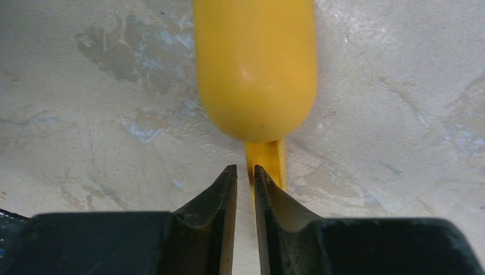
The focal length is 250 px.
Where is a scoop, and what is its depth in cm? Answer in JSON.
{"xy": [257, 34], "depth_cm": 9.8}
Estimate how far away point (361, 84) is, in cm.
13.7
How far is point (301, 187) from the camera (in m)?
0.18
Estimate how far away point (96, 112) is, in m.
0.16
